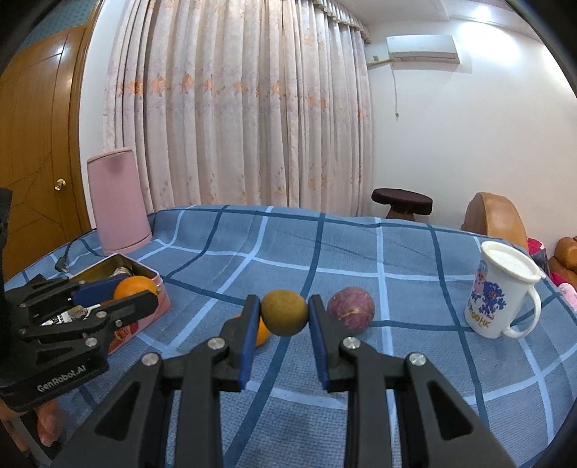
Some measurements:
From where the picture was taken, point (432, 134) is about 169.5 cm away.
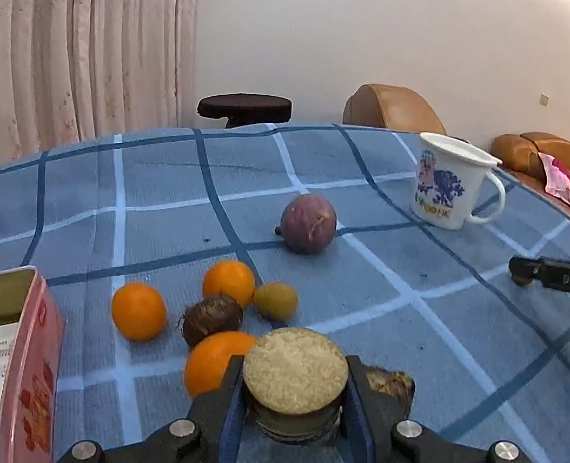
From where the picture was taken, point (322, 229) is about 26.8 cm away.
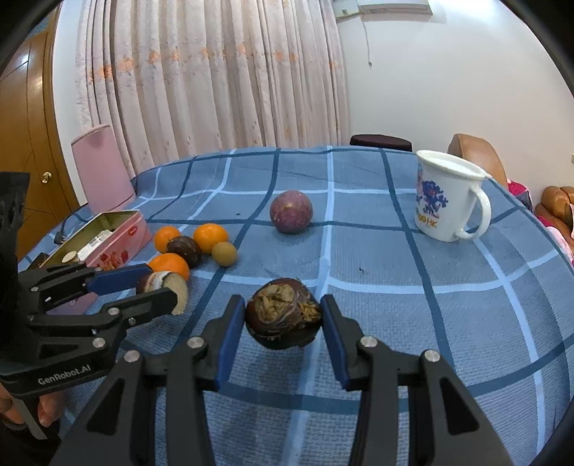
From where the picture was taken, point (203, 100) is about 105.9 cm away.
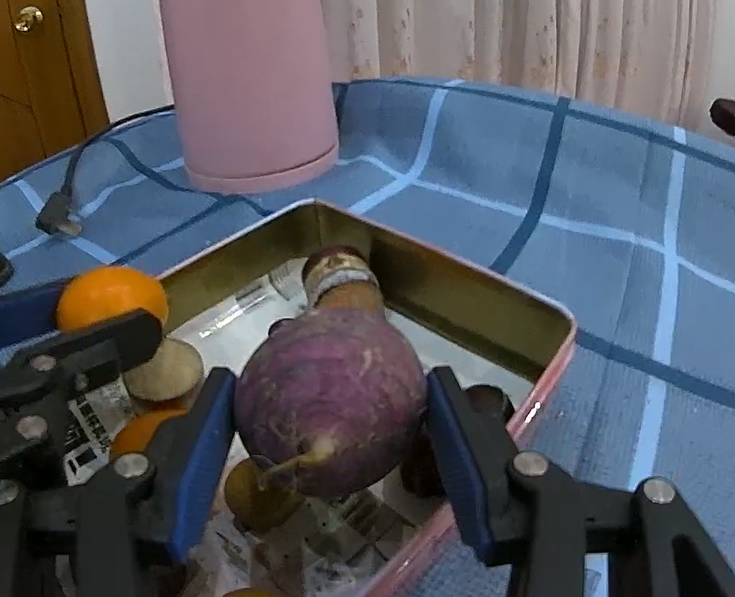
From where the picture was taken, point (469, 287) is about 18.7 cm away.
